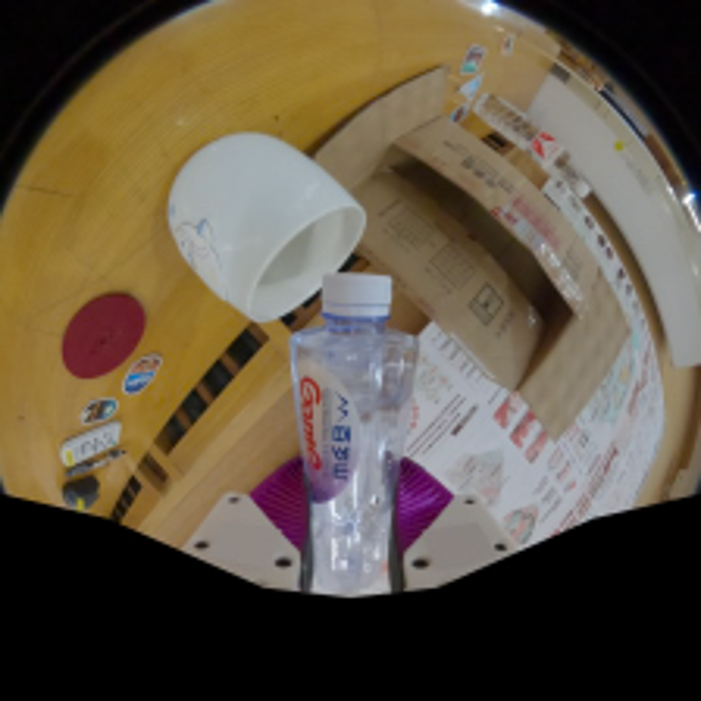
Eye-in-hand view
Of the pair pixel (173, 355) and pixel (151, 345), the one farther out is pixel (173, 355).
Pixel (483, 151) is at a depth of 23.6 cm.
Pixel (417, 251) has a depth from the camera of 27.9 cm.
Pixel (442, 305) is at a depth of 27.5 cm.
The distance separating pixel (430, 273) and pixel (574, 348) is roughly 20.0 cm.
Looking through the camera, pixel (574, 348) is about 24.2 cm away.
Pixel (430, 273) has a depth from the camera of 27.7 cm.
The straight-line distance between pixel (151, 345) and pixel (442, 305) is 30.2 cm.
